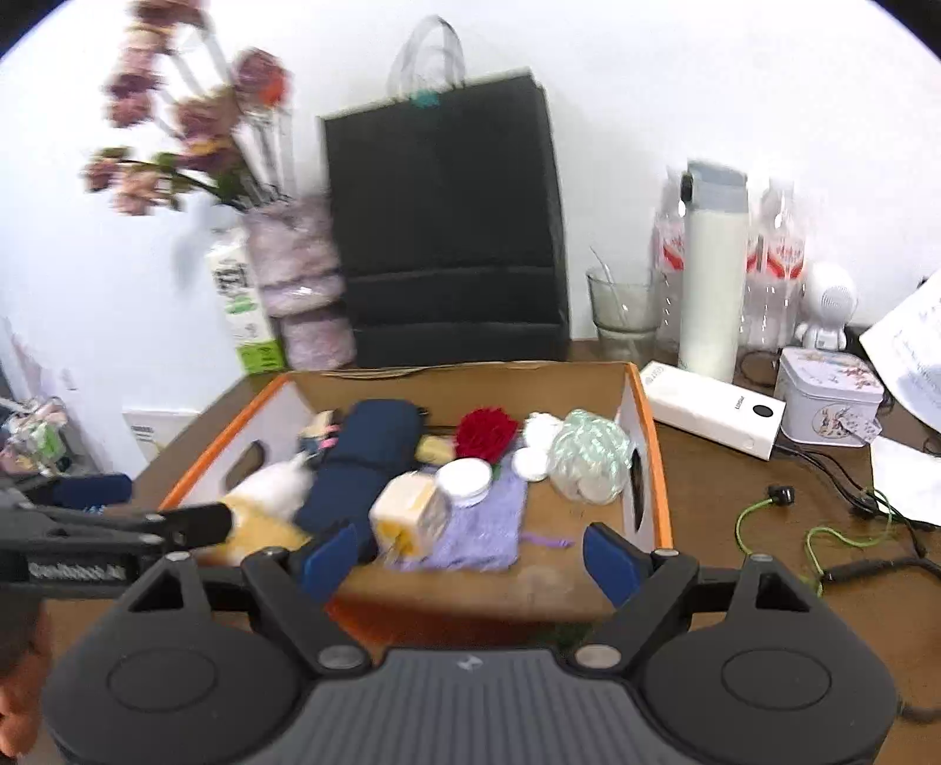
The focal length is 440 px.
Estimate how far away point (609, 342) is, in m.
0.446
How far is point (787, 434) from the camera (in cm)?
32.5
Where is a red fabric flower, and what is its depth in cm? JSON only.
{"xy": [485, 434], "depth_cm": 34.9}
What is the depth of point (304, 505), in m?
0.300
